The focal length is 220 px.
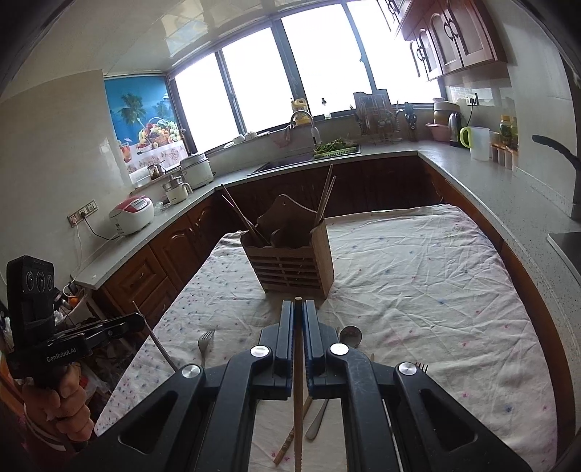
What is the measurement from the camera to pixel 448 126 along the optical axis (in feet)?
3.509

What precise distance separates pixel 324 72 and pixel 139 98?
1.793 m

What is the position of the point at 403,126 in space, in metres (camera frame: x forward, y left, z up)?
(1.313, -0.787, 0.895)

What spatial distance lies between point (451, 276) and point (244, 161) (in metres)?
2.021

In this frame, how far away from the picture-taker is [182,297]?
21.09 inches

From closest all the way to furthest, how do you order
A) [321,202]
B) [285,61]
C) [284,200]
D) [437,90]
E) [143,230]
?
[321,202] → [284,200] → [143,230] → [437,90] → [285,61]

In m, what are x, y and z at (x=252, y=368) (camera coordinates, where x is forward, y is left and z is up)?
(0.071, 0.015, -0.043)

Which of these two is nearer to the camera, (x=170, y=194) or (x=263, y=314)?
(x=263, y=314)

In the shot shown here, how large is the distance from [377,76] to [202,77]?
1.765 m

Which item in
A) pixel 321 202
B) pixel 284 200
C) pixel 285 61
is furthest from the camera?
pixel 285 61

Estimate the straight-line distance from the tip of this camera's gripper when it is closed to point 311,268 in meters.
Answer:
0.252

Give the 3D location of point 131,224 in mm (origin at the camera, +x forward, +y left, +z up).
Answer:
(1127, 1028, 151)

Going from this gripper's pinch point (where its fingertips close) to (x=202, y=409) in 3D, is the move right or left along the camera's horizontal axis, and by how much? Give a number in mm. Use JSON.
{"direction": "left", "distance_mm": 33}

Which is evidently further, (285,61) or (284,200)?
(285,61)

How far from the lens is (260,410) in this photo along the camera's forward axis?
0.250 metres

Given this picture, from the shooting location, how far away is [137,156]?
4.996 feet

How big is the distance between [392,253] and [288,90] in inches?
76.06

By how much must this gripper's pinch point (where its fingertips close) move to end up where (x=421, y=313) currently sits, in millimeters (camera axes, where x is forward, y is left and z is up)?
(184, -206, -69)

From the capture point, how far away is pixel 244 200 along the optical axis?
1577 millimetres

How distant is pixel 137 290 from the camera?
0.948 m

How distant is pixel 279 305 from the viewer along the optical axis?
42.4cm

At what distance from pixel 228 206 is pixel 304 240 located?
4.452 ft

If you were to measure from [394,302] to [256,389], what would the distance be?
0.342 meters

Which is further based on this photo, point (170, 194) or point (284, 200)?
point (170, 194)

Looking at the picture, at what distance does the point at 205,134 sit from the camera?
2.104 meters

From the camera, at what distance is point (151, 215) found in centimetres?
125.3

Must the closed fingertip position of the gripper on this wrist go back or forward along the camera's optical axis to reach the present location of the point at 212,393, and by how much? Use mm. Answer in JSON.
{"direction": "back", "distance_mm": 67}
